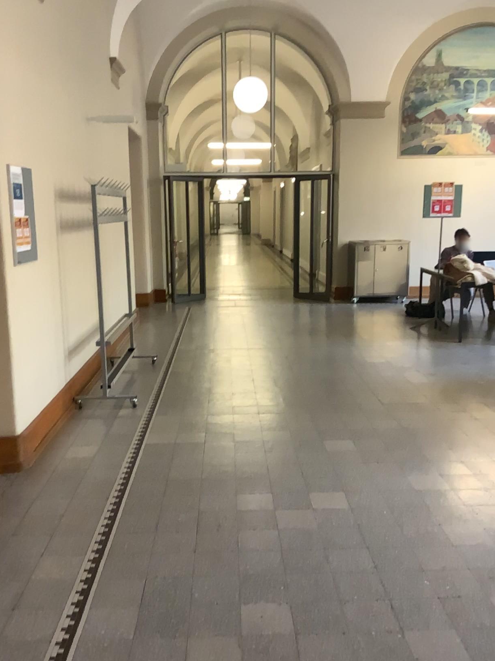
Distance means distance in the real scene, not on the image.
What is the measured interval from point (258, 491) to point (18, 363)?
1648 mm

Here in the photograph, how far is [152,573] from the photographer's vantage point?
2784 millimetres

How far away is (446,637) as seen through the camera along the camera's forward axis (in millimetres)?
2373

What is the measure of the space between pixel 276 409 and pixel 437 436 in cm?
120

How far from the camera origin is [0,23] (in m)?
3.64

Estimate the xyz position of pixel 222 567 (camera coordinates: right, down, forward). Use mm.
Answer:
(-110, 1031, 2827)

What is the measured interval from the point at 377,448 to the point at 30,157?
2900mm

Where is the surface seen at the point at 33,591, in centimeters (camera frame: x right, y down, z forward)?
(-87, 107, 265)

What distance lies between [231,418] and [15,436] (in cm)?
153

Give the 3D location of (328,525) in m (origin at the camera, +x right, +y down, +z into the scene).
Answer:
(0.40, 0.96, 3.19)

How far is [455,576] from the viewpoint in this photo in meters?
2.75

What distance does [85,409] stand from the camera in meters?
4.96

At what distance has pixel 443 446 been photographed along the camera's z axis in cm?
420

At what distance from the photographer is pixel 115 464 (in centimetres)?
395

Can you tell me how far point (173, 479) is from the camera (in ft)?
12.2

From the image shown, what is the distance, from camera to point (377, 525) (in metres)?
3.19
